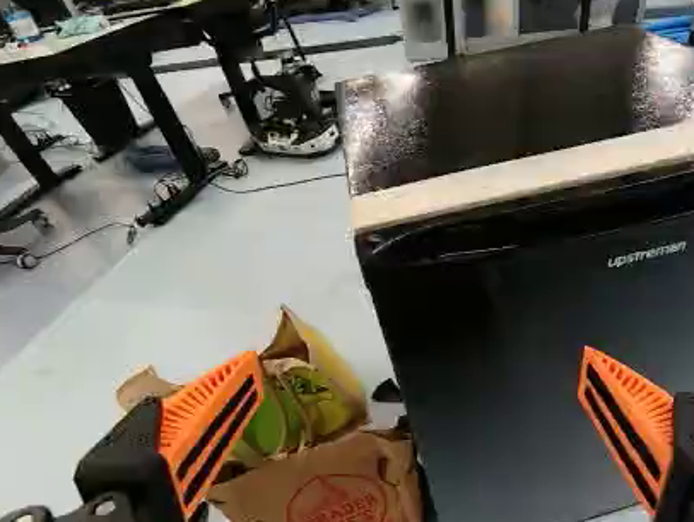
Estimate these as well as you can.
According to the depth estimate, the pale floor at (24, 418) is 4.4 ft from the camera.
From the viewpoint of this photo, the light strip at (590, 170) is 1.0 ft away.
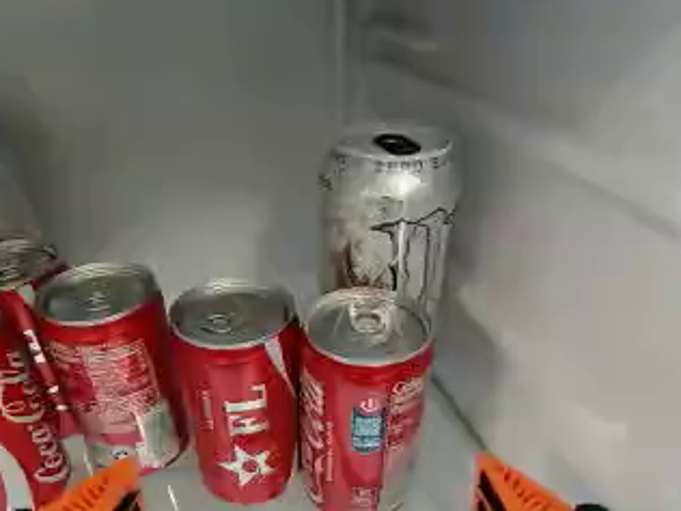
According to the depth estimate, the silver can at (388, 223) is 0.8 ft from the camera.
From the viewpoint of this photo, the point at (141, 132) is 1.2 ft away.
